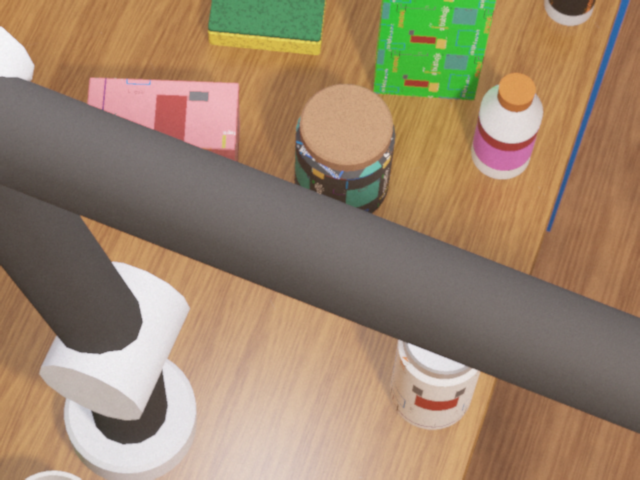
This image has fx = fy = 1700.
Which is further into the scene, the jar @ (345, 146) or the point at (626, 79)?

Comparing the jar @ (345, 146) with the point at (626, 79), the object at greater depth is the point at (626, 79).

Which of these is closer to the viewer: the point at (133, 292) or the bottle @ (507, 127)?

From the camera's viewpoint, the closer of the point at (133, 292) and the bottle @ (507, 127) is the point at (133, 292).

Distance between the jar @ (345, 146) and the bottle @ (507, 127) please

In the real scene, the jar @ (345, 146) and the bottle @ (507, 127) are separated by 14 cm, point to point.

